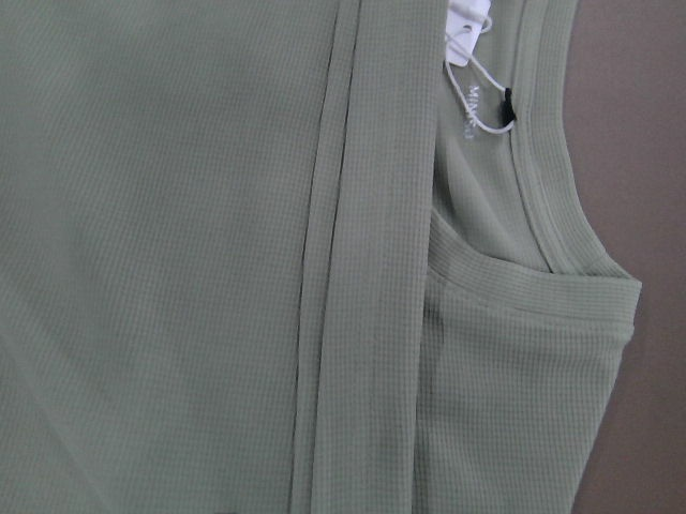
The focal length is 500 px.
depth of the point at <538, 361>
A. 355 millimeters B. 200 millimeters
B. 200 millimeters
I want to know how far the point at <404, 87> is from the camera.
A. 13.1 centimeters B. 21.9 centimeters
B. 21.9 centimeters
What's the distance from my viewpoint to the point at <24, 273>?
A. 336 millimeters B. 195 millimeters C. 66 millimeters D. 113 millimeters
B. 195 millimeters
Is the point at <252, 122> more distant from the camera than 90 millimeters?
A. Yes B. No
A. Yes
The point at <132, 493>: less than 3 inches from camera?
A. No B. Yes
A. No
